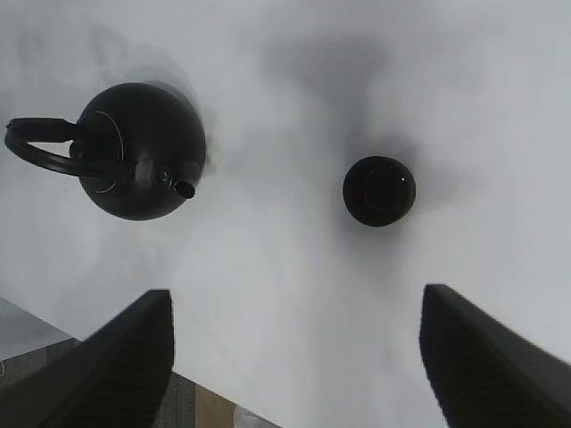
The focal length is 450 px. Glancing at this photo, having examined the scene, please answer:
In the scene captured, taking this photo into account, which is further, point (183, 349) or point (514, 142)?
point (183, 349)

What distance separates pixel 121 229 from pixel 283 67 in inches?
10.78

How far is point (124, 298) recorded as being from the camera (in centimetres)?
52.4

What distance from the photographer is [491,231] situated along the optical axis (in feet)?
1.02

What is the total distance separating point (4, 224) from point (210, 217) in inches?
16.04

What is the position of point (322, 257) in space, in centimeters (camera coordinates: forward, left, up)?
(38.2, -3.2, -5.0)

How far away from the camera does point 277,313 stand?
1.340 ft

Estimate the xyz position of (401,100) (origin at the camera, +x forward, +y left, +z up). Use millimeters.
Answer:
(342, -89, 75)

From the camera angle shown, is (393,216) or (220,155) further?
(220,155)

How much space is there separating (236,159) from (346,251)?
0.465 feet

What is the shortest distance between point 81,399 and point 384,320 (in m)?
0.31

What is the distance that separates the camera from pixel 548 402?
2.62 inches

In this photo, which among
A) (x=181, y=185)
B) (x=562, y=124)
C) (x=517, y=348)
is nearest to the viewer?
(x=517, y=348)

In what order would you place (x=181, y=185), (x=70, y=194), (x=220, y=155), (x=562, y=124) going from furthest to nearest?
(x=70, y=194) → (x=220, y=155) → (x=181, y=185) → (x=562, y=124)

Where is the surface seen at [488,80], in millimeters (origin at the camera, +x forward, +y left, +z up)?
(309, -139, 81)

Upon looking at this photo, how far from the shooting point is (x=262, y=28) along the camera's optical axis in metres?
0.41

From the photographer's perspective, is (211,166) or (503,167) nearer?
(503,167)

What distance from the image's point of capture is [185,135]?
1.319ft

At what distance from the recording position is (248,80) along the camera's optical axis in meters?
0.42

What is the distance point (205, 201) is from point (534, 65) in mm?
305

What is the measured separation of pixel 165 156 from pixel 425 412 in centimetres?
29.0

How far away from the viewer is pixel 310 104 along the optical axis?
0.39 m

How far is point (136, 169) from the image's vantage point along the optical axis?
377 millimetres
